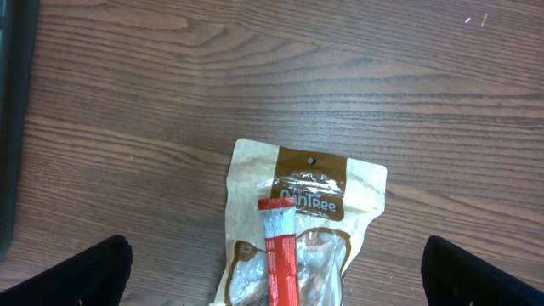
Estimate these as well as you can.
Relative to the gripper, is the tan snack pouch on the left?
A) Yes
B) No
B)
how far do I still have to push forward to be even with the tan snack pouch
A) 15.6 centimetres
B) 10.6 centimetres
A)
